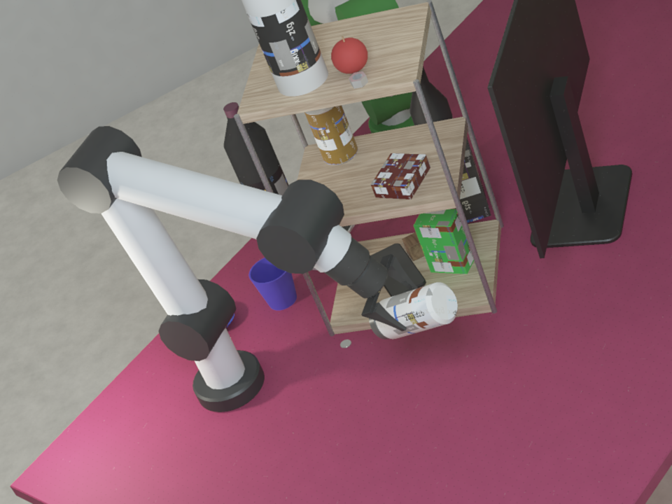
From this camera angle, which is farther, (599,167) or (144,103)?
(144,103)

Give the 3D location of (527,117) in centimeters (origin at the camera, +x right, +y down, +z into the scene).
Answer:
(31.7, -22.3, 249.2)

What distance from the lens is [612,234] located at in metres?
2.718

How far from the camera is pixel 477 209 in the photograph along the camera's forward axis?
2872 millimetres

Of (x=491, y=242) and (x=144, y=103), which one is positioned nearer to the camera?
(x=491, y=242)

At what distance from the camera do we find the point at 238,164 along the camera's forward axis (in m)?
2.918

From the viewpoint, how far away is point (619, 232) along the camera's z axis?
2717 millimetres

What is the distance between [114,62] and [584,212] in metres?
2.758

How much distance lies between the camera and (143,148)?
5088 mm

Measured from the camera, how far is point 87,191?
95.41 inches

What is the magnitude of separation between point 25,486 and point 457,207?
3.056 feet

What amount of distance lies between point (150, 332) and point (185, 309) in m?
1.754

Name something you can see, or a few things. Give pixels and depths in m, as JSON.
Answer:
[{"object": "monitor", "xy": [552, 129], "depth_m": 2.638}, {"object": "box", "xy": [400, 176], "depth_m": 2.564}]

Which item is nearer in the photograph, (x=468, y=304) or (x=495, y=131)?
(x=468, y=304)

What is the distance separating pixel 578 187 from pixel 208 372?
0.751 m

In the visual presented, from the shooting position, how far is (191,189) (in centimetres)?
233.3

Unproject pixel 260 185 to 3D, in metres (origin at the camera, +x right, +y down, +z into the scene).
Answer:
(-0.148, -0.129, 2.942)

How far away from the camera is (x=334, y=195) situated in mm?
2277
